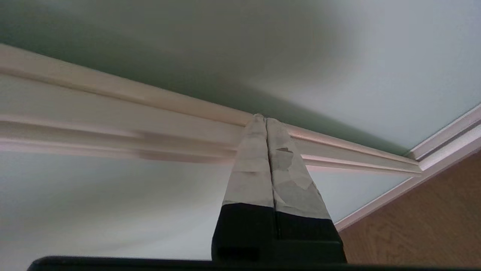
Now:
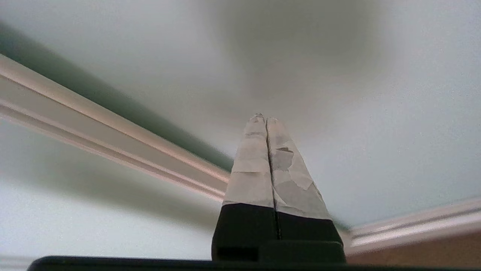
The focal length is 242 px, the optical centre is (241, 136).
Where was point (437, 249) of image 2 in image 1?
[413, 200]
